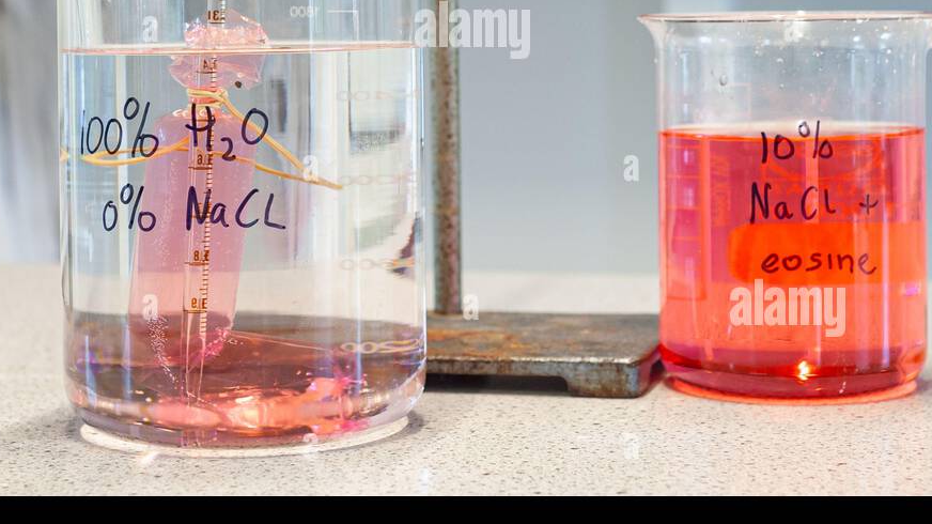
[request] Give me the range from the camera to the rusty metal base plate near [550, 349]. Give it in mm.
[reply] About 712 mm from the camera.
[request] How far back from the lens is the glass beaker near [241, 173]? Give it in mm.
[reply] 622 mm from the camera.
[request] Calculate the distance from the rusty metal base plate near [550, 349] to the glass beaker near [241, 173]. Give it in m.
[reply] approx 0.139 m
